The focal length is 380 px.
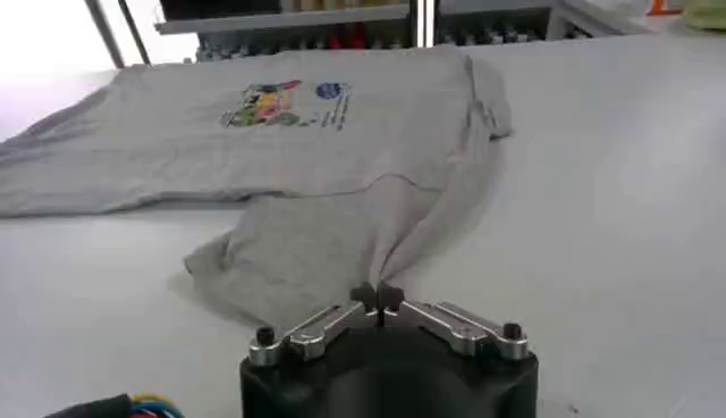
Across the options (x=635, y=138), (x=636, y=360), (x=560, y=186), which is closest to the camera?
(x=636, y=360)

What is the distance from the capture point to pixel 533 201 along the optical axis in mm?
272

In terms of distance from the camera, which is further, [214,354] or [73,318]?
[73,318]

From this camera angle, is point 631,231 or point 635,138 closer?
point 631,231

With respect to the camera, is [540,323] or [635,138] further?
[635,138]

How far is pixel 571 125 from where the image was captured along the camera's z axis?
13.63 inches

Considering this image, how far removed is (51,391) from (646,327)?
310 mm

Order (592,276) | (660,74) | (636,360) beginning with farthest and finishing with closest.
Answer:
(660,74), (592,276), (636,360)

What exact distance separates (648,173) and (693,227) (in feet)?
0.195

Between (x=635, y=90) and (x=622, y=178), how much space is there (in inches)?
6.87

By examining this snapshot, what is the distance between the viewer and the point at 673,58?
44.9 cm

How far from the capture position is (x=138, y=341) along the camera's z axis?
0.690 ft

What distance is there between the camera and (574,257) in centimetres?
23.1

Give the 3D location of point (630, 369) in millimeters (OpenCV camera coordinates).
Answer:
(127, 74, 179)

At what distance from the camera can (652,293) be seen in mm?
209

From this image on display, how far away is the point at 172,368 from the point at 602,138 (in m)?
0.368

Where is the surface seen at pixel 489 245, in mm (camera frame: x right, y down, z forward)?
(80, 19, 244)

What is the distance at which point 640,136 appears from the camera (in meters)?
0.325

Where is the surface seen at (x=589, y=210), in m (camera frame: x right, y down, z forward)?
(0.155, -0.004, 0.261)

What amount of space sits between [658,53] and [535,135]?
272mm

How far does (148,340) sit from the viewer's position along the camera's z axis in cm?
21.1

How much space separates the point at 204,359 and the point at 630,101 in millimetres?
436

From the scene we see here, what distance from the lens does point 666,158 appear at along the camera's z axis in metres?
0.300
